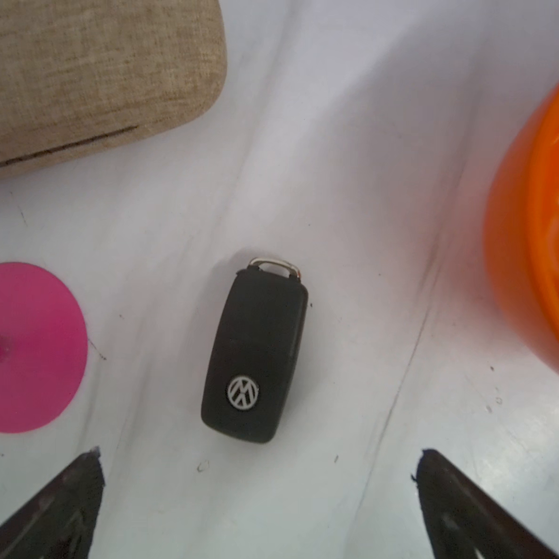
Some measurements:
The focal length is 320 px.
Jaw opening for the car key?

The car key is roughly 0.033 meters across.

